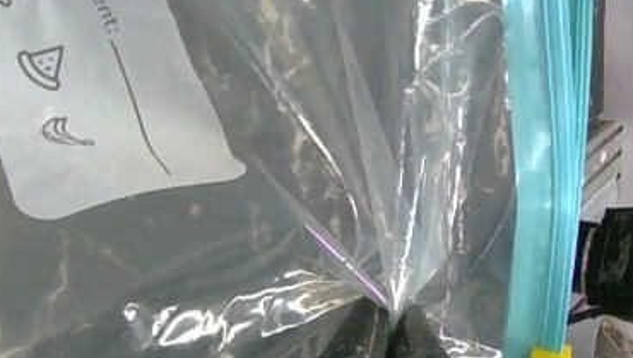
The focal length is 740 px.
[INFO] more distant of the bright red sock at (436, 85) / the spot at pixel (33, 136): not visible
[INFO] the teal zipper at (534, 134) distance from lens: 137mm
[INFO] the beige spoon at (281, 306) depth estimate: beige spoon not visible
